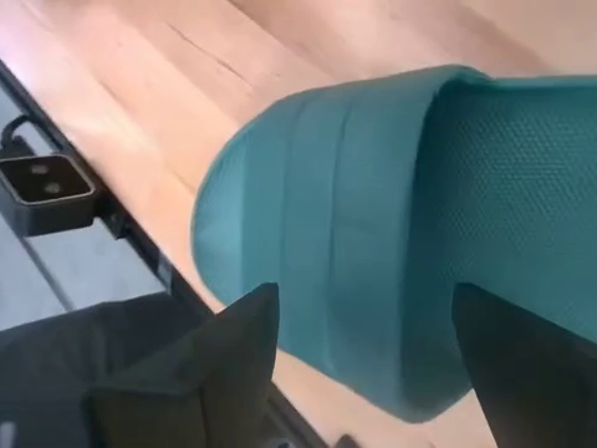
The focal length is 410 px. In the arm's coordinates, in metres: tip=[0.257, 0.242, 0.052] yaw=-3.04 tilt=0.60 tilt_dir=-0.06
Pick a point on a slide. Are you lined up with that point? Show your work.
Slide: pixel (438, 213)
Where the gripper would land if lowered vertically: (372, 292)
Error right in the image: about 0.010 m
Error up in the image: about 0.019 m
Image right, in the arm's axes = (cos(yaw), sin(yaw)) = (cos(-3.04), sin(-3.04)) = (-0.995, -0.101)
Image up, in the arm's axes = (-sin(yaw), cos(yaw)) = (0.101, -0.995)
Move = error right * image right + error up * image up = 0.010 * (-0.995, -0.101) + 0.019 * (0.101, -0.995) = (-0.008, -0.020) m
Goal = tip + move = (0.257, 0.242) + (-0.008, -0.020) = (0.249, 0.222) m
Distance to move = sqrt((-0.008)^2 + (-0.020)^2) = 0.022 m
Lined up (within 0.02 m)? 0.022 >= 0.02, so no
